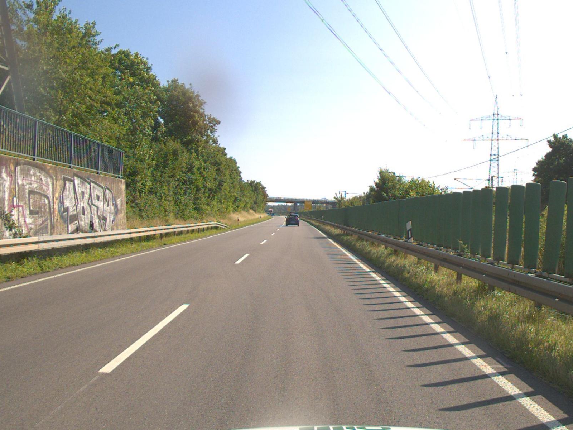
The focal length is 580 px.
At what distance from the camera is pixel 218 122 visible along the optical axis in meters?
60.4

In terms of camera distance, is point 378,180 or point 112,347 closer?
point 112,347

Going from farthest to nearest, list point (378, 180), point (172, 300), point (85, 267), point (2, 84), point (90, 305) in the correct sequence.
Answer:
point (378, 180) → point (2, 84) → point (85, 267) → point (172, 300) → point (90, 305)

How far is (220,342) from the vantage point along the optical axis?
6865mm

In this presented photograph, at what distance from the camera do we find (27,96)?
21.9 m

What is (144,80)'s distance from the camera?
1494 inches

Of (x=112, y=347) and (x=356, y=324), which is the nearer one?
(x=112, y=347)

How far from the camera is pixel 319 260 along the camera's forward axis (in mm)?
18882

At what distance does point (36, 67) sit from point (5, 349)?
17.5 m

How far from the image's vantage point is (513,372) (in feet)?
18.4

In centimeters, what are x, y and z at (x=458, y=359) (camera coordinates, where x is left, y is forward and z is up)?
(-184, 611, -148)

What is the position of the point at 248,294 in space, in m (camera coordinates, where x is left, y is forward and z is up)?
(0.70, 10.85, -1.41)

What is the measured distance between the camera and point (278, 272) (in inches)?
584

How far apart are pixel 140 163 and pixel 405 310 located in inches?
1147

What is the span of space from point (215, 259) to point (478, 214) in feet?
32.5

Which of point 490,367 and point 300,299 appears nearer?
point 490,367

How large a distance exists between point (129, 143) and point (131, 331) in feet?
95.3

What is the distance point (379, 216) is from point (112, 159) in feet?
35.4

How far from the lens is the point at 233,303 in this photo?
983 centimetres

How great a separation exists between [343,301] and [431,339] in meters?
3.05

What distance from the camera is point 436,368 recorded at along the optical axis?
5749mm

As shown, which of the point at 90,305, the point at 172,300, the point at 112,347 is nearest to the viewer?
the point at 112,347

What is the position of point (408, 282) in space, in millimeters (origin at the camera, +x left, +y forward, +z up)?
(-2737, 12902, -1440)
